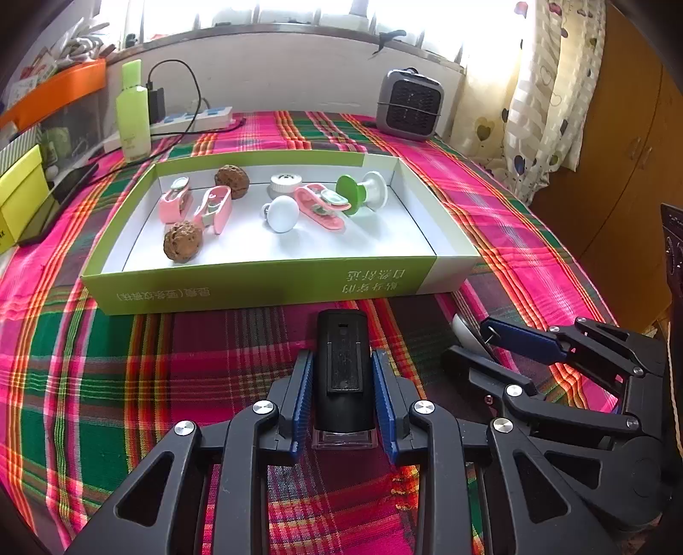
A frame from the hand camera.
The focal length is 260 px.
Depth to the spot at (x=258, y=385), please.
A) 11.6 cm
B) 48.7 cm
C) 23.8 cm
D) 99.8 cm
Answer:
A)
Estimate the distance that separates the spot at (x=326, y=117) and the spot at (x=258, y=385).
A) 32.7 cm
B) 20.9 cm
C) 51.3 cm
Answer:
C)
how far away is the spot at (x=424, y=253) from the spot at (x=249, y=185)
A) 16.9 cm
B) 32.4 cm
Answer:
A)
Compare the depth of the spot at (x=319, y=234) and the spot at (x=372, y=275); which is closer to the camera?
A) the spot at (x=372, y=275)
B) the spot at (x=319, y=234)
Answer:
A)
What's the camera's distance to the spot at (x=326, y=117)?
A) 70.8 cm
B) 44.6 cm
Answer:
B)
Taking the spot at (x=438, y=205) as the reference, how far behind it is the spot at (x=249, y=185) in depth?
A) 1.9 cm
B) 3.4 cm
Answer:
B)
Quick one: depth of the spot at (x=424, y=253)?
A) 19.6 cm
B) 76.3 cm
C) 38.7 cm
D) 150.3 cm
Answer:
A)
